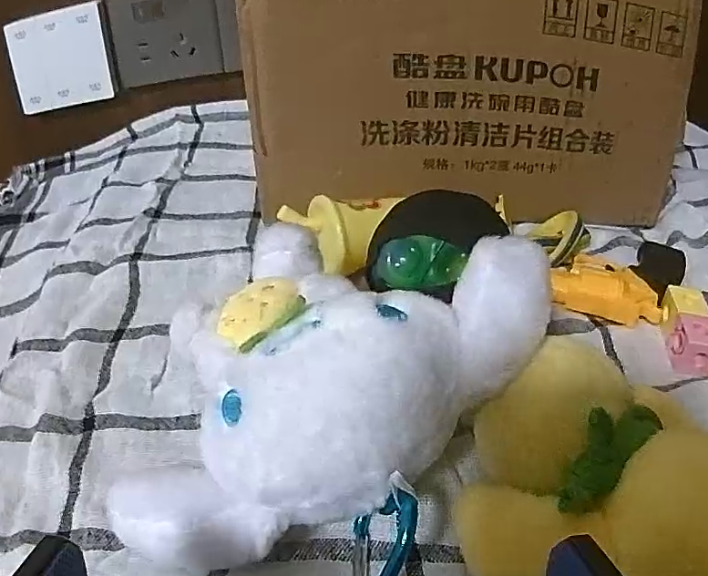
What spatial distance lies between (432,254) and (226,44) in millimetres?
303

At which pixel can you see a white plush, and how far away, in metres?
[333,383], 0.139 metres

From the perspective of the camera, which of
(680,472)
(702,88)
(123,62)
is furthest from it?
(702,88)

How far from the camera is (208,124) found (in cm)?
42.1

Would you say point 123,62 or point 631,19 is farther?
point 123,62

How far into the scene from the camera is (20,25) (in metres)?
0.368

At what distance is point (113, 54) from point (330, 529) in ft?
1.342

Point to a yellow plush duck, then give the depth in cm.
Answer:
[670,483], 11.9 cm

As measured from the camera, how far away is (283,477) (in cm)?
13.4

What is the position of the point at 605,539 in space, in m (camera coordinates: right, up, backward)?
(0.064, -0.060, -0.120)

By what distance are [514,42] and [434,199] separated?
96mm

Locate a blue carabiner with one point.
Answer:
[387,565]

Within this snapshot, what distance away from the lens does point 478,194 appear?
0.293 m

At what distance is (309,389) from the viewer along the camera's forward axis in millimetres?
138

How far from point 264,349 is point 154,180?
24.9 cm

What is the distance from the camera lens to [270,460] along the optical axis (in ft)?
0.442

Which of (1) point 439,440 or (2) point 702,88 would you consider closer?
(1) point 439,440

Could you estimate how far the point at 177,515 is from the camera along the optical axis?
0.469ft

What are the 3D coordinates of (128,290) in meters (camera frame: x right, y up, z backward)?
(-0.110, 0.001, -0.260)

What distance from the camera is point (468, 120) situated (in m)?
0.268
